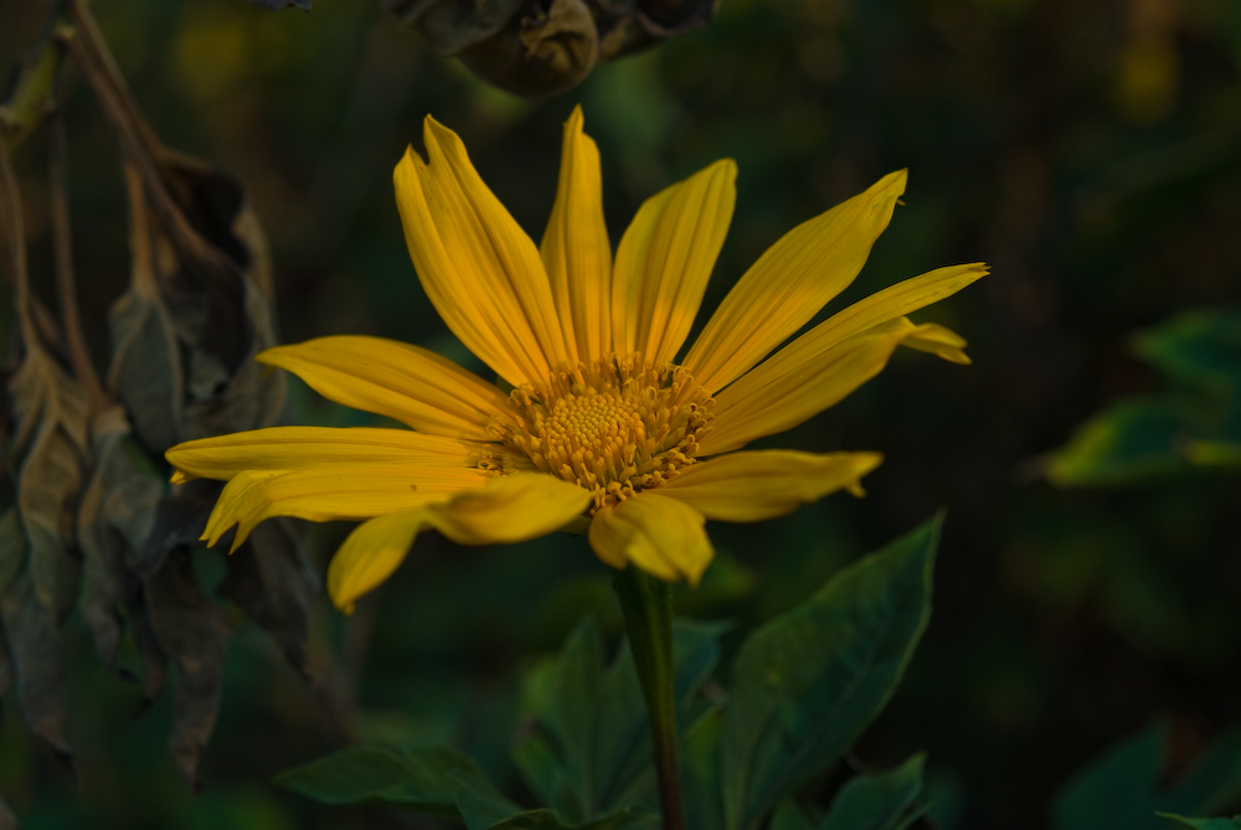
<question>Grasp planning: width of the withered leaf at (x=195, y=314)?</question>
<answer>Probably around 0.024m.</answer>
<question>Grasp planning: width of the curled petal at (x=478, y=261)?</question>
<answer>Probably around 0.016m.</answer>
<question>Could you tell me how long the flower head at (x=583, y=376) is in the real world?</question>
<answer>0.113m or so.</answer>
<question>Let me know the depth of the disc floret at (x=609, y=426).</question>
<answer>Somewhere near 0.250m.</answer>
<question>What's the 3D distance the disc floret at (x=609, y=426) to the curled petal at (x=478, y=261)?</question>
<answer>It comes to 0.031m.</answer>
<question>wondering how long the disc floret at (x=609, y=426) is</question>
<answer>It comes to about 0.030m.</answer>
